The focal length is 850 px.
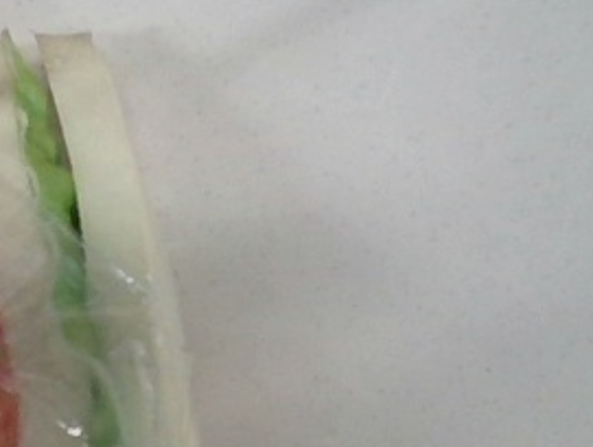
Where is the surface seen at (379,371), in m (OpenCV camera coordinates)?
(0.019, 0.035, 0.206)

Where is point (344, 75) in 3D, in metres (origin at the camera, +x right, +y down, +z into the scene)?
(0.010, -0.032, 0.192)

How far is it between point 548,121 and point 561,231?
2.5 centimetres

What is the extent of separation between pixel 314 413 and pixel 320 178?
0.056 meters

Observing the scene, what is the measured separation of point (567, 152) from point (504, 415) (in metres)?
0.064

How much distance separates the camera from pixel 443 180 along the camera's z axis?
0.657 ft

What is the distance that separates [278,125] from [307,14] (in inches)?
0.95

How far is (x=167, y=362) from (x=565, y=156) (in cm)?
11.4

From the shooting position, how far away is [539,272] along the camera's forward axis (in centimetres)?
20.8

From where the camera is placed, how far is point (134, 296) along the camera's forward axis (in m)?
0.130

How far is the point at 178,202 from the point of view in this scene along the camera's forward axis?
0.622 ft

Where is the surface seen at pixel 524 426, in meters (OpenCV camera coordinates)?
(0.054, 0.050, 0.215)

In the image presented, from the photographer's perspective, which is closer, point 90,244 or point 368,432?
point 90,244

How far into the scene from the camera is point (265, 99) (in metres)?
0.189

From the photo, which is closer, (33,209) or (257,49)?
(33,209)

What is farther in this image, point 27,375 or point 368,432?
point 368,432

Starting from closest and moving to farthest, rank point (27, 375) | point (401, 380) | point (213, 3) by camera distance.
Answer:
1. point (27, 375)
2. point (213, 3)
3. point (401, 380)

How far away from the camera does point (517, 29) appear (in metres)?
0.197

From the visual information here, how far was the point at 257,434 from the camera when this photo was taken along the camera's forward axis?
0.203m

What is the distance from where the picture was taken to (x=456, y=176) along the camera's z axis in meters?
0.200

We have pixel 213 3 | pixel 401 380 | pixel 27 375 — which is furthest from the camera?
pixel 401 380

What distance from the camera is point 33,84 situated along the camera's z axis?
14.4 cm
